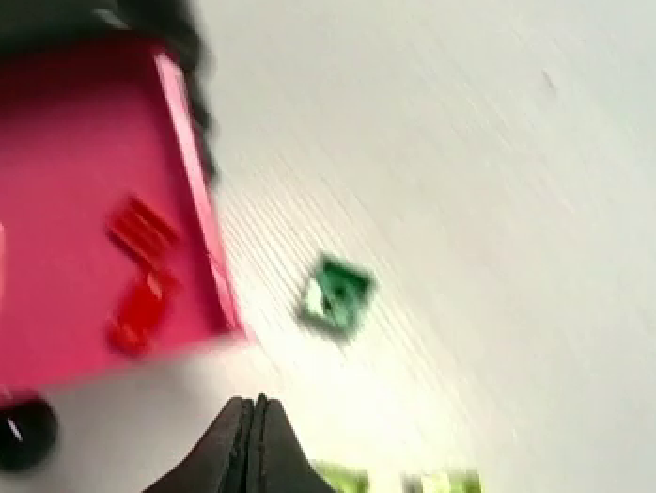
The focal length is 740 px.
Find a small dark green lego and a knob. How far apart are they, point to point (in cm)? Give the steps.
Small dark green lego: pixel (333, 294), depth ~ 39.7 cm
Knob: pixel (15, 433), depth ~ 25.1 cm
Difference across the image ~ 13.0 cm
Depth difference = 39.7 - 25.1 = 14.6 cm
Distance = sqrt(difference across the image**2 + depth difference**2) = sqrt(13.0**2 + 14.6**2) = 19.5 cm
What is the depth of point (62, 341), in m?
0.276
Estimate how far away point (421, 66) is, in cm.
43.7
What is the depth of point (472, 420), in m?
0.404
